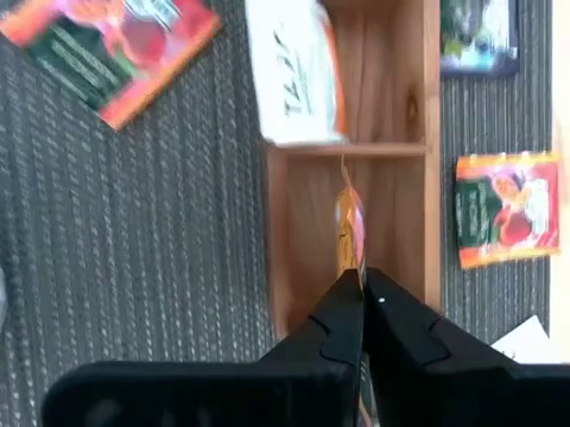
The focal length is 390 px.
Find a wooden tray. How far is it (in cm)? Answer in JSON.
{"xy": [387, 29], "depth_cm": 20.5}
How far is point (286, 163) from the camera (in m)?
0.21
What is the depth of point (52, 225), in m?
0.18
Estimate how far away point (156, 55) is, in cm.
18.6
